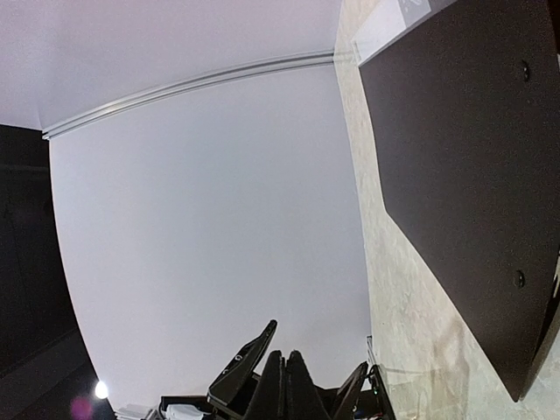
Measured in 3D, the distance from the surface at 500,156 to the surface at 299,309 is 676 millimetres.
The surface at 364,52 lies at roughly 338 millimetres from the camera.
By my estimate, the surface at 299,309 is 727 millimetres from the camera.
The z-distance from the camera to the surface at 188,321 is 760 millimetres.
Of the surface at 500,156 and the surface at 303,241, the shallower in depth is the surface at 500,156.
Along the camera's viewing axis, the surface at 155,372 is 784 millimetres out.
Measured point to point, the surface at 155,372 and the surface at 188,321 are 245 millimetres apart.
The range from the camera to the surface at 248,37 is 551 millimetres.
